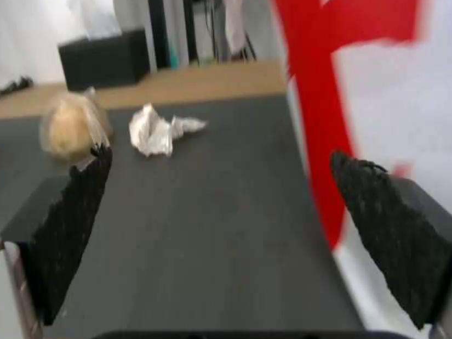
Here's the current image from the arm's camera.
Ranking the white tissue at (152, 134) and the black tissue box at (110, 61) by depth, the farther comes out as the black tissue box.
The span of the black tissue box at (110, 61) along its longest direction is 22.8 centimetres.
